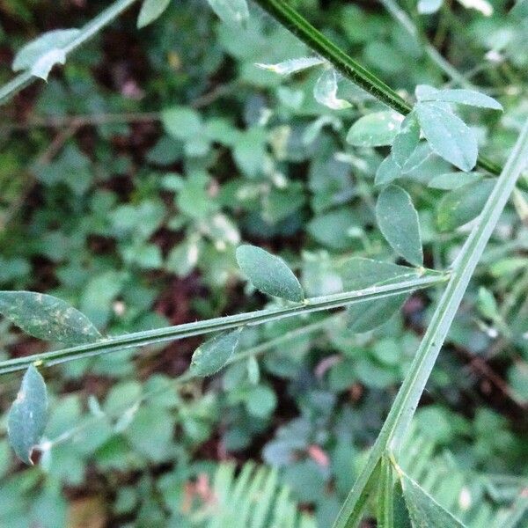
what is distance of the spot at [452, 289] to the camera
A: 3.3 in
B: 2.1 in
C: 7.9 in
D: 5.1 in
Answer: D: 5.1 in
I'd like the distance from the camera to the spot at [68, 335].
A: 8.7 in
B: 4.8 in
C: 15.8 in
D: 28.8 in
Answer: B: 4.8 in
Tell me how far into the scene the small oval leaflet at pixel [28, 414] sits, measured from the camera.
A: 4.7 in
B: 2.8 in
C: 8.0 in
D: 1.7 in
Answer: A: 4.7 in
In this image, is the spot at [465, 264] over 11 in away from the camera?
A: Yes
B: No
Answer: B: No
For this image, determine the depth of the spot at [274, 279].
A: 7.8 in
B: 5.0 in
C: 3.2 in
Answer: B: 5.0 in
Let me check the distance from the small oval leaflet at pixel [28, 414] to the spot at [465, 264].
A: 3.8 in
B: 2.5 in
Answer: B: 2.5 in
